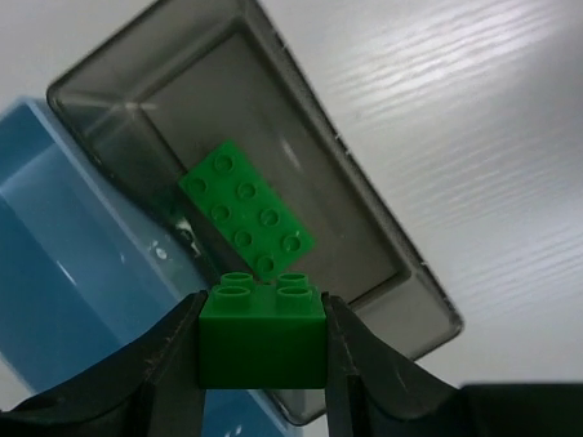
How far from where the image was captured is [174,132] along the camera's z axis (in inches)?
9.46

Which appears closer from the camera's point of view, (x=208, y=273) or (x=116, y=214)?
(x=116, y=214)

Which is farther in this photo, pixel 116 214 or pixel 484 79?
pixel 484 79

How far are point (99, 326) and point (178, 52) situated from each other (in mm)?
140

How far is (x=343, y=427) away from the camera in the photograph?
87 millimetres

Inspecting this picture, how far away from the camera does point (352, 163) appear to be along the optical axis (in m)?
0.24

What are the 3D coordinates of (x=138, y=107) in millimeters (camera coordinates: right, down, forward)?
(-72, -52, 238)

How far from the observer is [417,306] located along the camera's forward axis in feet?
0.83

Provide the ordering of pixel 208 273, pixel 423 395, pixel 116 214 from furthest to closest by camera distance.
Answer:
pixel 208 273 → pixel 116 214 → pixel 423 395

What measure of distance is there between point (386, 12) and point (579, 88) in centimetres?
9.5

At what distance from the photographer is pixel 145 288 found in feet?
0.83

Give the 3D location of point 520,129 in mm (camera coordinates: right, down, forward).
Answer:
(107, -41, 237)

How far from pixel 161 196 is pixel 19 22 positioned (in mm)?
106

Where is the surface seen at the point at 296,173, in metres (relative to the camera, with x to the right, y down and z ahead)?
(0.002, -0.021, 0.242)

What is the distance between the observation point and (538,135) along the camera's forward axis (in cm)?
23.7

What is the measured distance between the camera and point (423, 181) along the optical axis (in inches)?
9.54

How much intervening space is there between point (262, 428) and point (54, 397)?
159 mm

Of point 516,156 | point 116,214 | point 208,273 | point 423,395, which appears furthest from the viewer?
point 516,156

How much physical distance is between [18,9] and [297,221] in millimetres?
160

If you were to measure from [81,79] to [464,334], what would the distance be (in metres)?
0.21

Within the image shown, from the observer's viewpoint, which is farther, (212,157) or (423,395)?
(212,157)

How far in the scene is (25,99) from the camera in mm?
170

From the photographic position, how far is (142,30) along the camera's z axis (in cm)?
17.9
